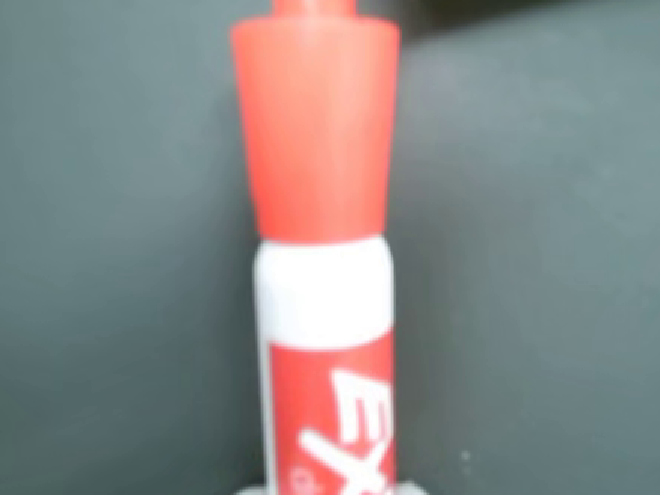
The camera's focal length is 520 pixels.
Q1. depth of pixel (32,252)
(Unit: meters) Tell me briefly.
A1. Along the camera's viewing axis, pixel (32,252) is 0.092 meters out.

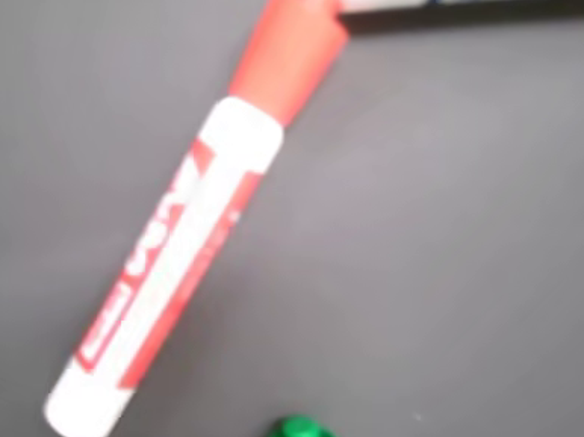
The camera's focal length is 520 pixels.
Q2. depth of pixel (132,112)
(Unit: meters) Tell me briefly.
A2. Along the camera's viewing axis, pixel (132,112) is 0.142 meters out.

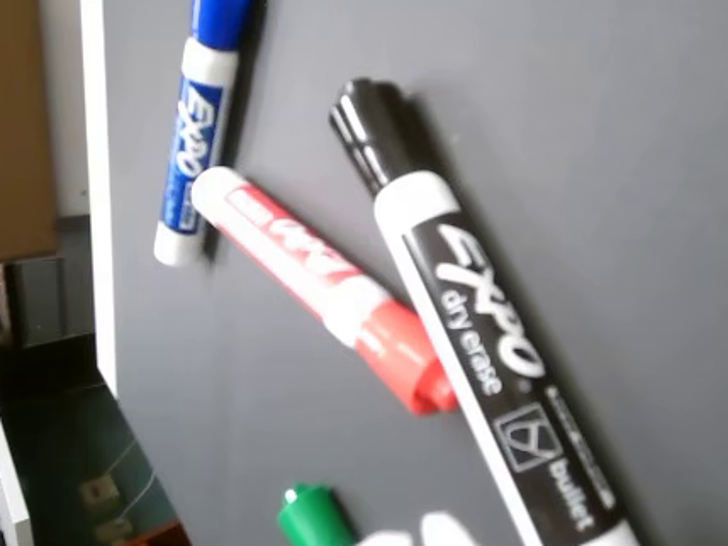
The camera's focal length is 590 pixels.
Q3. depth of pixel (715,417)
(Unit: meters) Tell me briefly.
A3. Along the camera's viewing axis, pixel (715,417) is 0.091 meters out.

